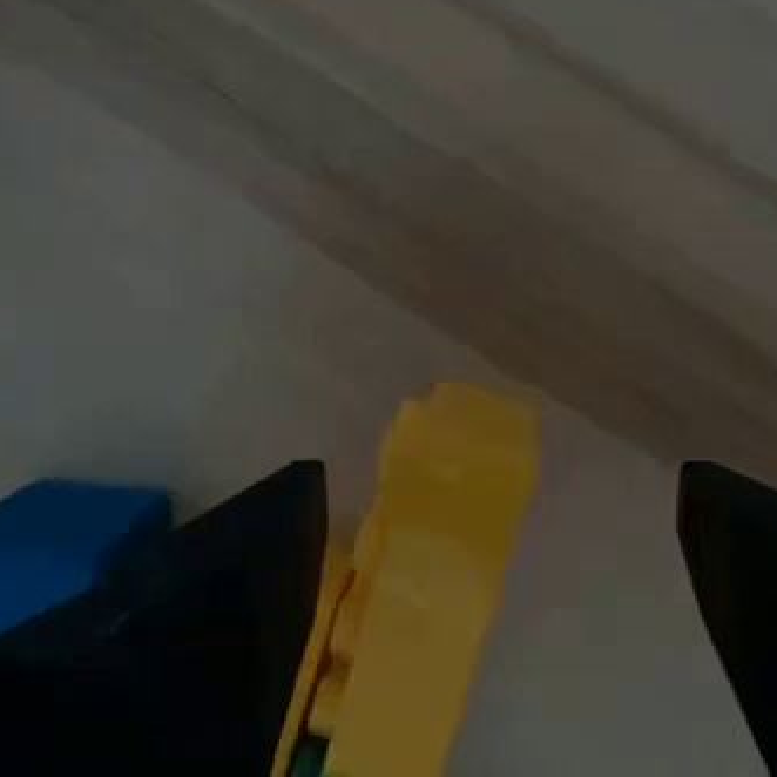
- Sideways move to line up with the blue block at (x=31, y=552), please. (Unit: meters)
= left: 0.077
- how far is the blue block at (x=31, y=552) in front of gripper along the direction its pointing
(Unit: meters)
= 0.009
